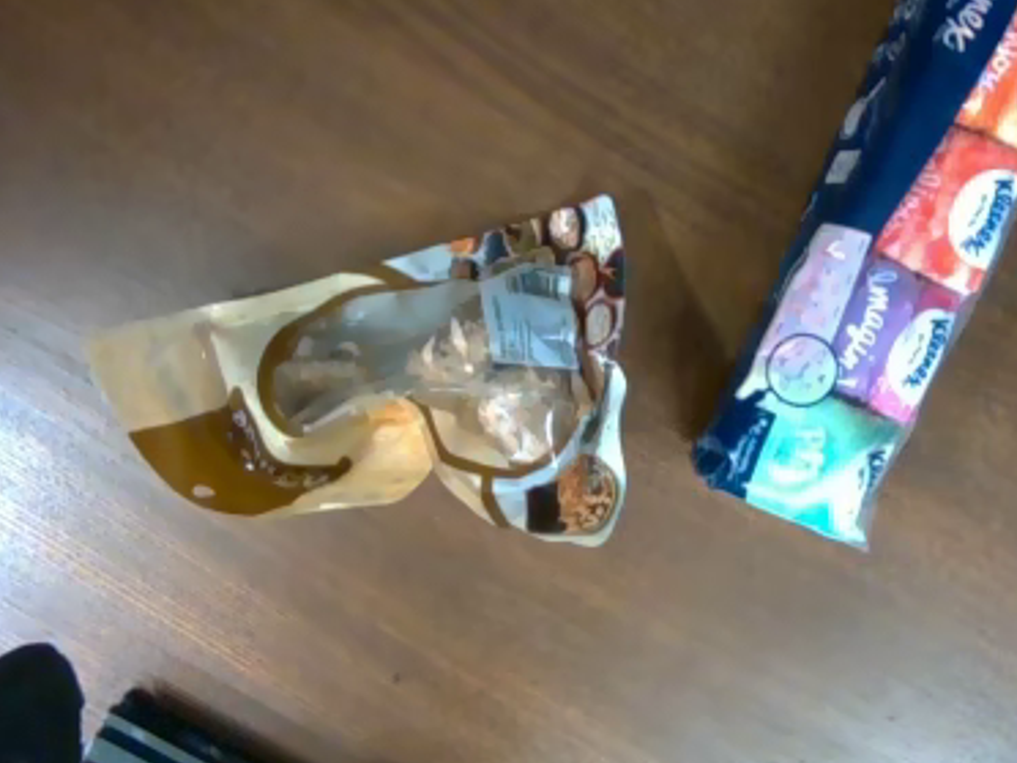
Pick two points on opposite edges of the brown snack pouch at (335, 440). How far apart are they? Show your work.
True size ≈ 17.7 cm
Opposite edges: (169, 486), (615, 365)
Apparent size = √((615 - 169)² + (486 - 365)²) = 462 px
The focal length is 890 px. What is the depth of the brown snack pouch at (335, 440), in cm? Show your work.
Distance = focal length · true size / apparent size = 890 · 17.7 / 462 = 34.1 cm
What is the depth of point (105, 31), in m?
0.374
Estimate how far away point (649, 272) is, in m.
0.385
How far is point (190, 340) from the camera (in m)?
0.372
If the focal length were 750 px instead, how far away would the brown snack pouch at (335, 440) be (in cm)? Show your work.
Distance = focal length · true size / apparent size = 750 · 17.7 / 462 = 28.7 cm
